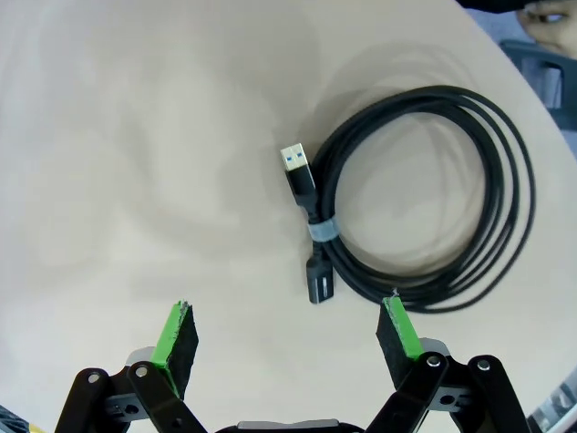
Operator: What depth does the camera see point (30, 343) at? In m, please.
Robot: 0.218 metres.
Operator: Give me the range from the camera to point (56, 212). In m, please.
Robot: 0.181 metres.
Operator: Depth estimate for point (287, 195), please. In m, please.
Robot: 0.195 metres.
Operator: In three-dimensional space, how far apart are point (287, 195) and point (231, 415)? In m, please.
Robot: 0.217 metres.
